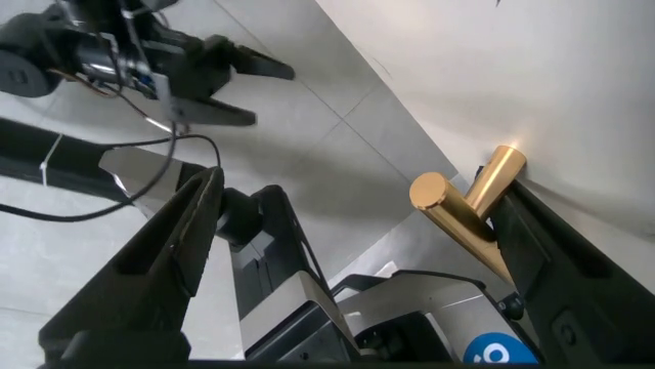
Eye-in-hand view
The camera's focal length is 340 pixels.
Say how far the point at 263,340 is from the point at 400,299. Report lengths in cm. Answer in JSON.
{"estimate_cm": 32.5}

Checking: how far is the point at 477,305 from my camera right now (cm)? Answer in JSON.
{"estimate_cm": 58.9}

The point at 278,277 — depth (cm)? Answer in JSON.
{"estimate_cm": 52.0}

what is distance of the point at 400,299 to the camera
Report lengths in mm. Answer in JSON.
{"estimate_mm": 686}

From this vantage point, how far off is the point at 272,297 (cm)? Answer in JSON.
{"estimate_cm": 50.1}

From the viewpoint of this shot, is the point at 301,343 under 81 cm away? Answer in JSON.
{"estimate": true}

